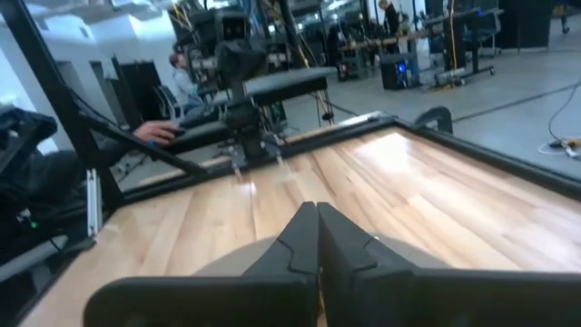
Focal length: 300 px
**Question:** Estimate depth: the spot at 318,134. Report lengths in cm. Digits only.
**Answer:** 79.5

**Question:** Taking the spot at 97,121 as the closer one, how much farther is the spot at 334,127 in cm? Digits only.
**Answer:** 23.2

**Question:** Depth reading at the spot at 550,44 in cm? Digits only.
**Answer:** 497.5

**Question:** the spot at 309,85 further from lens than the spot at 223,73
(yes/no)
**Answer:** yes

